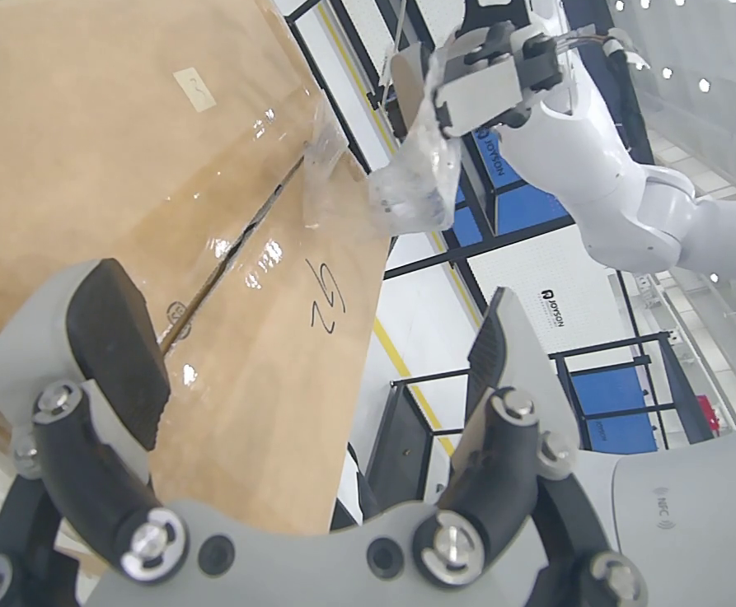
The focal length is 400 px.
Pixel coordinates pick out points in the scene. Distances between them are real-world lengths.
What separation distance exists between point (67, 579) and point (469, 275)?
351.5 cm

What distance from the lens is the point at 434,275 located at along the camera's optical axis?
304.0 centimetres

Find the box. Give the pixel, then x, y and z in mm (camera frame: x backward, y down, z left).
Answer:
(44, 124), at (-103, -55, 99)

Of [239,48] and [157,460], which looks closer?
[157,460]

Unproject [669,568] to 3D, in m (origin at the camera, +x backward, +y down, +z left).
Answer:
(-0.345, 0.213, -0.243)

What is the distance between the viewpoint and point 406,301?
8.122ft

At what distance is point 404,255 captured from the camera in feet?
8.573

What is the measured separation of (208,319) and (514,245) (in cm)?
329.9

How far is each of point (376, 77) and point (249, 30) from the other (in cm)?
293.5

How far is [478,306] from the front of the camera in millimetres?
3563

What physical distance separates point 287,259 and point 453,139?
0.396 feet

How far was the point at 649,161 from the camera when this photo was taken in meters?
0.847

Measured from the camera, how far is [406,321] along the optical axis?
239.2 centimetres

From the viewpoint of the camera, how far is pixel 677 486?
38.5 cm

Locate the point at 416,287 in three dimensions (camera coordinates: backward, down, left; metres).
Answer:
(-2.681, -0.110, -0.314)

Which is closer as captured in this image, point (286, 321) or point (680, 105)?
point (286, 321)

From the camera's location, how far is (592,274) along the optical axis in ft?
10.351

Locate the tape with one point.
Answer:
[414, 187]

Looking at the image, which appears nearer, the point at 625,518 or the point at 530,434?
the point at 530,434
